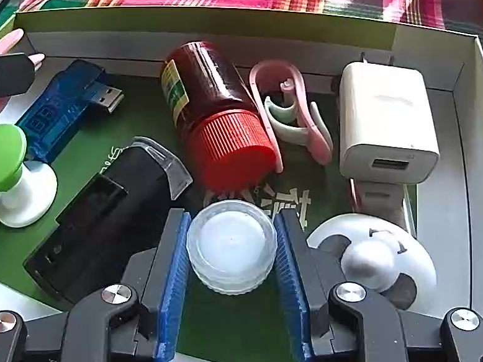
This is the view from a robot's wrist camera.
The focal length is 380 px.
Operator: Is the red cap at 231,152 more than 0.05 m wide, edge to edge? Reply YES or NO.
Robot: NO.
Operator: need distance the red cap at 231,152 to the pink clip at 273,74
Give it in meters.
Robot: 0.05
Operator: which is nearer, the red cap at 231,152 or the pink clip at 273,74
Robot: red cap
